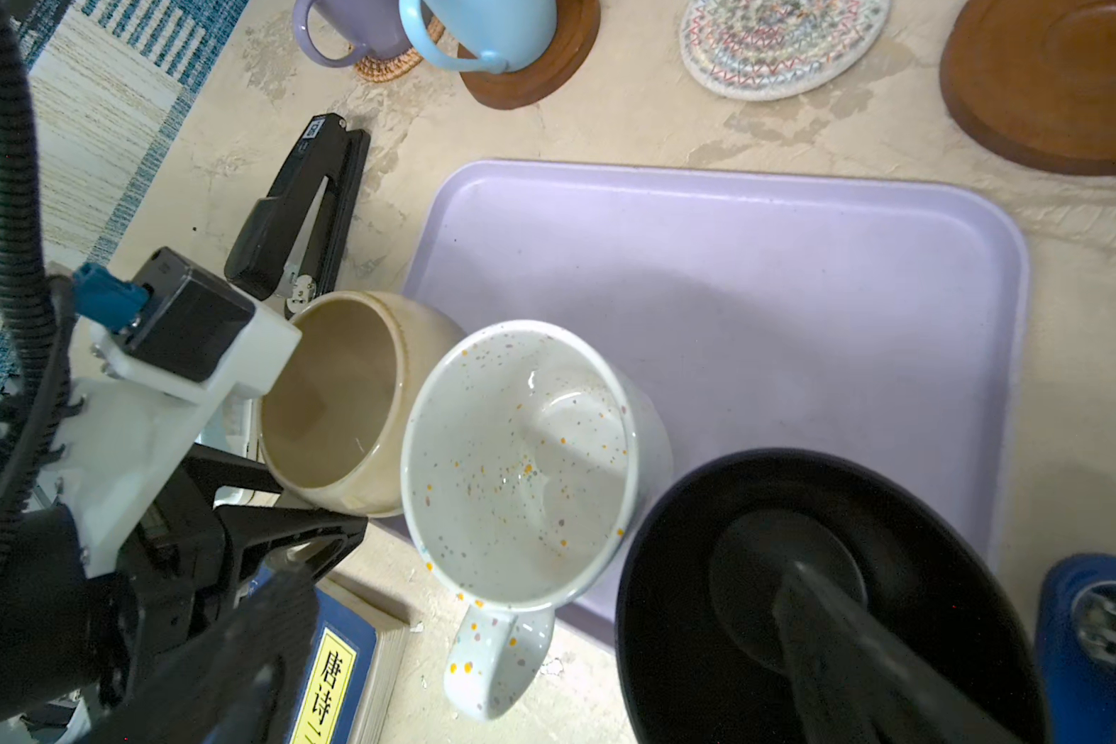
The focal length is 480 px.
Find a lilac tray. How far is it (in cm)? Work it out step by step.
Pixel: (760, 287)
Endpoints: (425, 224), (1014, 389)
Size in the image = sqrt((1014 - 425)^2 + (389 - 224)^2) = 612 px
Real size ≈ 31.0 cm
Depth = focal length * real size / size in the image = 480 * 31.0 / 612 = 24.3 cm
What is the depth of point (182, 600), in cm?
14.9
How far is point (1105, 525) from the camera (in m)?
0.17
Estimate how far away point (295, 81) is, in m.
0.46
